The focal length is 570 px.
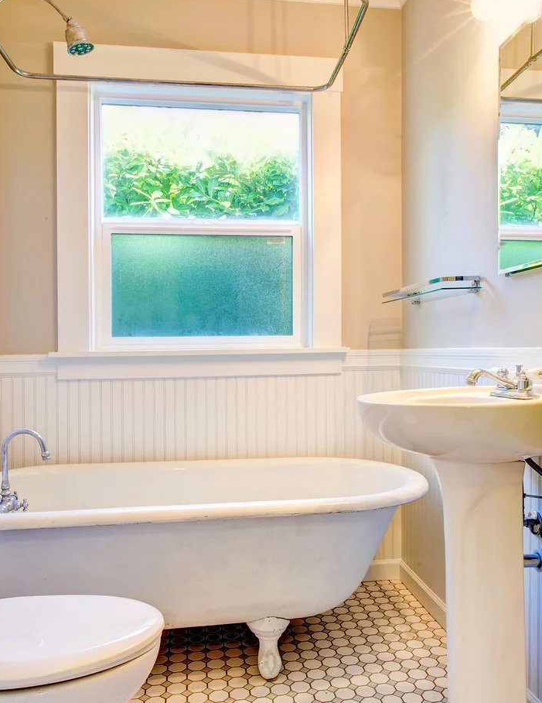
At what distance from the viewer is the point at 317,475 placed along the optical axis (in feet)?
7.45

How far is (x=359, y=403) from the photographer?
1.34 m

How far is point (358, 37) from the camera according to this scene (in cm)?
248

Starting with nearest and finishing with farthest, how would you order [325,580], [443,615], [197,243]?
[325,580] < [443,615] < [197,243]

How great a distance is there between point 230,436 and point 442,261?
1.11 metres

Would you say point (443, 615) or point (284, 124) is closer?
point (443, 615)

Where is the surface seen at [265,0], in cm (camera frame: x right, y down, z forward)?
(-2, -147, 242)

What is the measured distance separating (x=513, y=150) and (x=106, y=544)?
1.60 meters

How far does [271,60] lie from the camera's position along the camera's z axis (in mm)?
2401

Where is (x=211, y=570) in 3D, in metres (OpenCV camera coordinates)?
(-0.17, 0.64, 1.66)

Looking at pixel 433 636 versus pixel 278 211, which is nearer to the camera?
pixel 433 636

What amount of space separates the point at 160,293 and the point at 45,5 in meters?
1.21

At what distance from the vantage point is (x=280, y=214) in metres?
2.56

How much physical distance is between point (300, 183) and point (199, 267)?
583mm

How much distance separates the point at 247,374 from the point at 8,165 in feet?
4.16

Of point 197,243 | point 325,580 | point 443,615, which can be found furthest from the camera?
point 197,243

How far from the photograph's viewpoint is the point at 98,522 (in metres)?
1.55

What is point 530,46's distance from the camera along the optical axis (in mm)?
1537

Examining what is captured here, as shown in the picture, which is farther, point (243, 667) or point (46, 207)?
point (46, 207)

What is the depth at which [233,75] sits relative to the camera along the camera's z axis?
2390 millimetres

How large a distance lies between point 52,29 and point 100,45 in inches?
7.8

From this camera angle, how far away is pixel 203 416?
239 cm

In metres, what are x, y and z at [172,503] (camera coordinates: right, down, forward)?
(-0.38, 0.59, 2.21)
